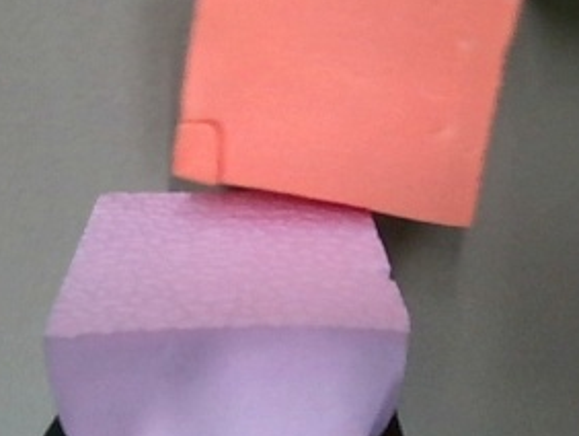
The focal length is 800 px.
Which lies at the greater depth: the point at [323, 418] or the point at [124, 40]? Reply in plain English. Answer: It's the point at [124, 40].
